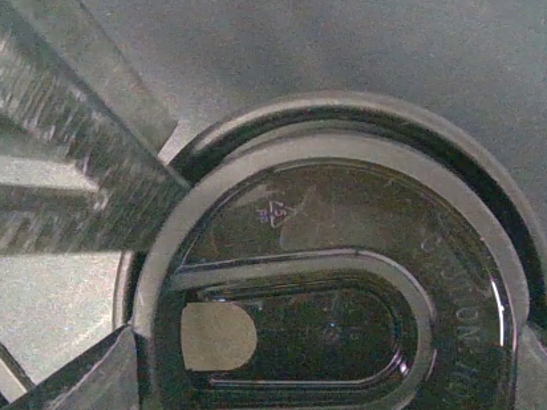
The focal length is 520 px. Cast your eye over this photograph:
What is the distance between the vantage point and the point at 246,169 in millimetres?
86

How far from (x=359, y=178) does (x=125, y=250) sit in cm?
4.4

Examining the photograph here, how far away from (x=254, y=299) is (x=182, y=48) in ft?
0.44

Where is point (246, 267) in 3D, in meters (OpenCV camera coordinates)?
(-0.004, 0.010, 0.089)

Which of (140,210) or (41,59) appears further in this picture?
(140,210)

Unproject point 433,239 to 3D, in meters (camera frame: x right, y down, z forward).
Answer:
(0.026, 0.006, 0.085)

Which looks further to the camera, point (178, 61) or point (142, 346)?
point (178, 61)

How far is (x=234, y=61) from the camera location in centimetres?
19.5

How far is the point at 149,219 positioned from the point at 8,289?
0.14m

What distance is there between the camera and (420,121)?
0.301ft

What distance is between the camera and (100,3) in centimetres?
20.1

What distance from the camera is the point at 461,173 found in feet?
0.30

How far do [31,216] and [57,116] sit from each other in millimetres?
18

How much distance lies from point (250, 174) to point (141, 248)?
27 mm

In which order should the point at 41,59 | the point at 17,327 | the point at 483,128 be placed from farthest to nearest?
the point at 17,327
the point at 483,128
the point at 41,59

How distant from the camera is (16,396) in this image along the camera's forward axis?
209 millimetres

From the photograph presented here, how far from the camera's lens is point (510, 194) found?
0.09m

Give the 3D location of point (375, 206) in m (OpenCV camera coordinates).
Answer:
(0.017, 0.000, 0.086)

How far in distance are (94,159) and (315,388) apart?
0.05 meters

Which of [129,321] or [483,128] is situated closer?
[129,321]

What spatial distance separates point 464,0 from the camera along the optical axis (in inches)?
7.19

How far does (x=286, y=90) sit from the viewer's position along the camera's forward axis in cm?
19.2

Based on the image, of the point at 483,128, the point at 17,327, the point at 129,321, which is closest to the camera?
the point at 129,321
